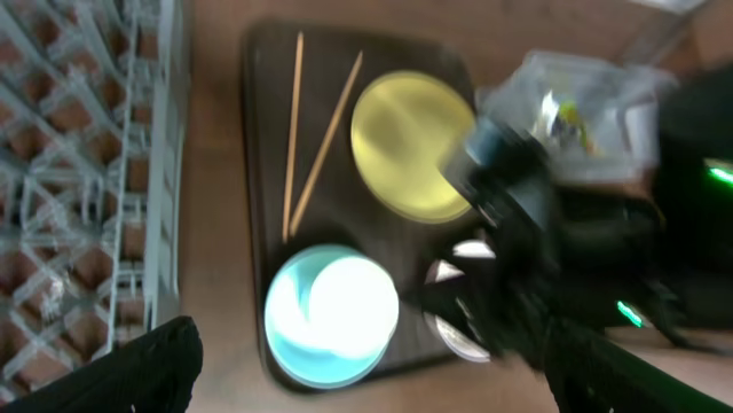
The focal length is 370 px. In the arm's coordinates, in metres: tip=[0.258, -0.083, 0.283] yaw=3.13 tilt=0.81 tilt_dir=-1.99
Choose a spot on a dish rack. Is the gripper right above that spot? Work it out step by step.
Dish rack: at (116, 267)
Going straight down, the gripper lands at: (250, 317)
Error right in the image ~ -0.115 m
Error up in the image ~ 0.040 m
Image right, in the arm's axes = (cos(yaw), sin(yaw)) = (cos(3.13), sin(3.13)) = (-1.000, 0.012)
Image up, in the arm's axes = (-sin(yaw), cos(yaw)) = (-0.012, -1.000)
Move = error right * image right + error up * image up = -0.115 * (-1.000, 0.012) + 0.040 * (-0.012, -1.000) = (0.115, -0.041) m
Target = tip + move = (0.258, -0.083) + (0.115, -0.041) = (0.373, -0.124) m
Length of the move = sqrt(0.115**2 + (-0.041)**2) = 0.122 m
Lined up (within 0.02 m)? 0.122 >= 0.02, so no
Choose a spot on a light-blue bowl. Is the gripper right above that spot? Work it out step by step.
Light-blue bowl: at (312, 365)
Going straight down, the gripper lands at: (250, 317)
Error right in the image ~ 0.055 m
Error up in the image ~ -0.042 m
Image right, in the arm's axes = (cos(yaw), sin(yaw)) = (cos(3.13), sin(3.13)) = (-1.000, 0.012)
Image up, in the arm's axes = (-sin(yaw), cos(yaw)) = (-0.012, -1.000)
Move = error right * image right + error up * image up = 0.055 * (-1.000, 0.012) + (-0.042) * (-0.012, -1.000) = (-0.054, 0.043) m
Target = tip + move = (0.258, -0.083) + (-0.054, 0.043) = (0.204, -0.040) m
Length of the move = sqrt((-0.054)**2 + 0.043**2) = 0.069 m
Lined up (within 0.02 m)? 0.069 >= 0.02, so no
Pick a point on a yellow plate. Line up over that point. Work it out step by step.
Yellow plate: at (414, 121)
Going straight down, the gripper lands at: (250, 317)
Error right in the image ~ 0.178 m
Error up in the image ~ 0.241 m
Image right, in the arm's axes = (cos(yaw), sin(yaw)) = (cos(3.13), sin(3.13)) = (-1.000, 0.012)
Image up, in the arm's axes = (-sin(yaw), cos(yaw)) = (-0.012, -1.000)
Move = error right * image right + error up * image up = 0.178 * (-1.000, 0.012) + 0.241 * (-0.012, -1.000) = (-0.181, -0.239) m
Target = tip + move = (0.258, -0.083) + (-0.181, -0.239) = (0.077, -0.322) m
Length of the move = sqrt((-0.181)**2 + (-0.239)**2) = 0.300 m
Lined up before moving (within 0.02 m)? 0.300 >= 0.02, so no
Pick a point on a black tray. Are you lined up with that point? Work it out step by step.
Black tray: at (347, 219)
Going straight down, the gripper lands at: (250, 317)
Error right in the image ~ 0.094 m
Error up in the image ~ 0.105 m
Image right, in the arm's axes = (cos(yaw), sin(yaw)) = (cos(3.13), sin(3.13)) = (-1.000, 0.012)
Image up, in the arm's axes = (-sin(yaw), cos(yaw)) = (-0.012, -1.000)
Move = error right * image right + error up * image up = 0.094 * (-1.000, 0.012) + 0.105 * (-0.012, -1.000) = (-0.095, -0.104) m
Target = tip + move = (0.258, -0.083) + (-0.095, -0.104) = (0.163, -0.187) m
Length of the move = sqrt((-0.095)**2 + (-0.104)**2) = 0.141 m
Lined up (within 0.02 m)? 0.141 >= 0.02, so no
